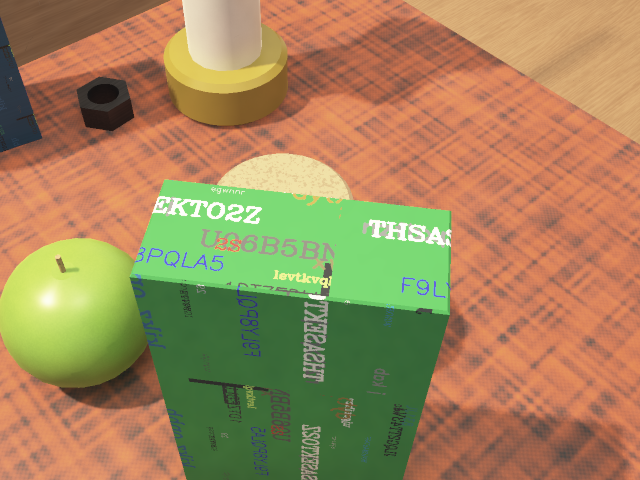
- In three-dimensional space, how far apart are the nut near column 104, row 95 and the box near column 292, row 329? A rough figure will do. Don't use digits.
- Thirteen inches.
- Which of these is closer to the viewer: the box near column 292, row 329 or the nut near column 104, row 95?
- The box.
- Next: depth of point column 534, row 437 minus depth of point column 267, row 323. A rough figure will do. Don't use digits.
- Five inches.
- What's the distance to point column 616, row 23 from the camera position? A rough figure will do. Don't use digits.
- Seventy-four inches.
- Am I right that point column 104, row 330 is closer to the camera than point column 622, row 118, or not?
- Yes.
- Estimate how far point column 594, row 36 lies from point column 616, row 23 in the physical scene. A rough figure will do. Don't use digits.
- Four inches.
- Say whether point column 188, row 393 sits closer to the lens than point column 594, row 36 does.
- Yes.
